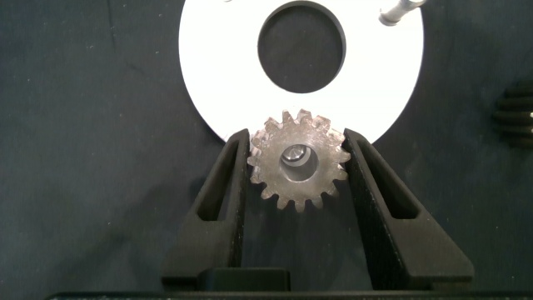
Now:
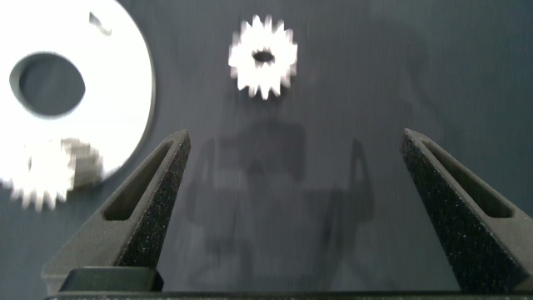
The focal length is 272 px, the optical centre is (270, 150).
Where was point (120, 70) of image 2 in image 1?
[383, 65]
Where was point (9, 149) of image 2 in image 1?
[229, 108]
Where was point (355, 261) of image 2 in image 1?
out of view
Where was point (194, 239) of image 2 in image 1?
hidden
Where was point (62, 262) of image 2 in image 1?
on the gripper
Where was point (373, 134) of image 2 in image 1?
out of view
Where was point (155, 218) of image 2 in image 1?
on the gripper
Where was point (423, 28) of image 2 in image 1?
out of view
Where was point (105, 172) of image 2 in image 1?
hidden
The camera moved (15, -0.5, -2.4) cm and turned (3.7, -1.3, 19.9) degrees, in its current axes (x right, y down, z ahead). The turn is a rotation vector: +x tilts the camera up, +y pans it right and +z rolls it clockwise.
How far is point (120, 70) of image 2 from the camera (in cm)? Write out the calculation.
Same point in image 1: (383, 65)
Lens distortion: small
Corrected for the turn = (383, 65) rotated by (-3.7, 1.3, -19.9) degrees = (355, 49)
Parallax in x = 355 - 120 = 235 px
Pixels from centre = 355 - 270 = 85 px
Depth = (focal length × move right - pixels from centre × move ahead) / parallax = (272 × 15 - 85 × (-2.4)) / 235 = (4080 - (-204)) / 235 = 4284 / 235 = 18.2 cm
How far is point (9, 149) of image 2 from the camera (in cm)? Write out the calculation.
Same point in image 1: (229, 108)
Lens distortion: small
Corrected for the turn = (229, 108) rotated by (-3.7, 1.3, -19.9) degrees = (227, 141)
Parallax in x = 227 - 9 = 218 px
Pixels from centre = 227 - 270 = -43 px
Depth = (focal length × move right - pixels from centre × move ahead) / parallax = (272 × 15 - (-43) × (-2.4)) / 218 = (4080 - 103.2) / 218 = 3976.8 / 218 = 18.2 cm
